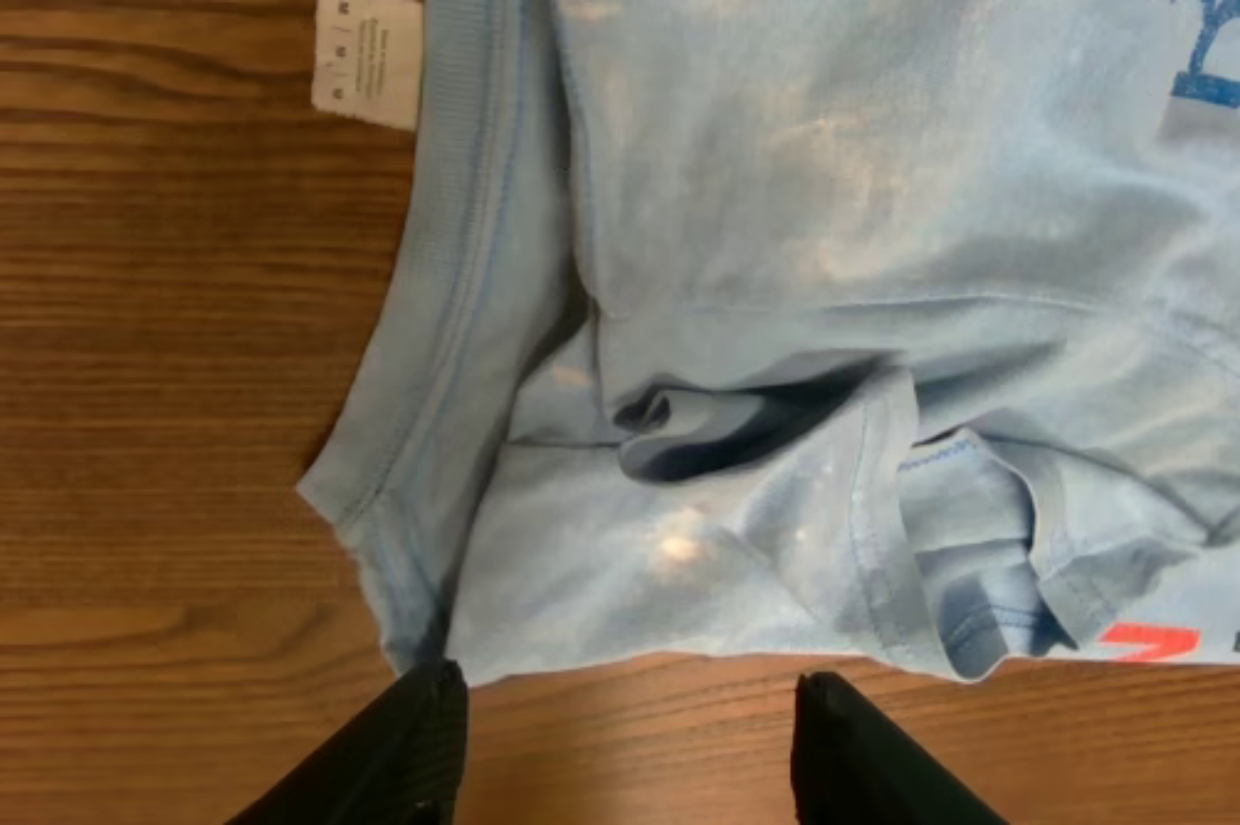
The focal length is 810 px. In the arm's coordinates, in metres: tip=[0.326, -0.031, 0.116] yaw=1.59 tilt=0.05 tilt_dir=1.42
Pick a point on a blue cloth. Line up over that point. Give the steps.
Blue cloth: at (892, 361)
Spot straight below the gripper: (609, 337)
Offset right in the image ≈ 0.075 m
Offset up in the image ≈ -0.009 m
Image right, in the arm's axes = (cos(yaw), sin(yaw)) = (cos(1.59), sin(1.59)) = (-0.019, 1.000)
Image up, in the arm's axes = (-sin(yaw), cos(yaw)) = (-1.000, -0.019)
Move = offset right × image right + offset up × image up = 0.075 × (-0.019, 1.000) + (-0.009) × (-1.000, -0.019) = (0.008, 0.075) m
New position = tip + move = (0.326, -0.031) + (0.008, 0.075) = (0.334, 0.044) m
Length of the move = √(0.008² + 0.075²) = 0.075 m
Lined up before the move (within 0.02 m)? 0.075 ≥ 0.02, so no
